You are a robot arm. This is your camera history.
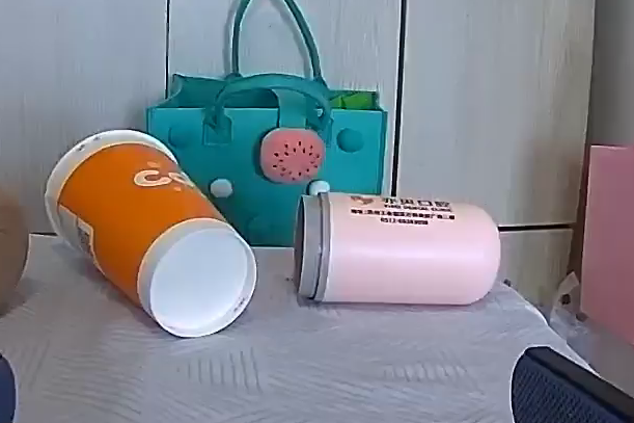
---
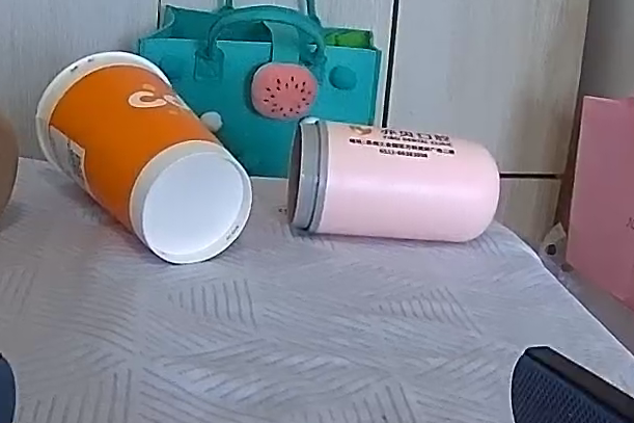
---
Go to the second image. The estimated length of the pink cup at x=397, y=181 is 12.0 centimeters.
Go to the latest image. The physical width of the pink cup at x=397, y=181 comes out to 6.1 centimeters.
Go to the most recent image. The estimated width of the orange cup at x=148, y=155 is 6.9 centimeters.
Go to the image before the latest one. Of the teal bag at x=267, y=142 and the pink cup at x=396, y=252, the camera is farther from the teal bag.
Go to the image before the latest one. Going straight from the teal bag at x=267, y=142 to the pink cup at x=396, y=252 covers 52.9 centimeters.
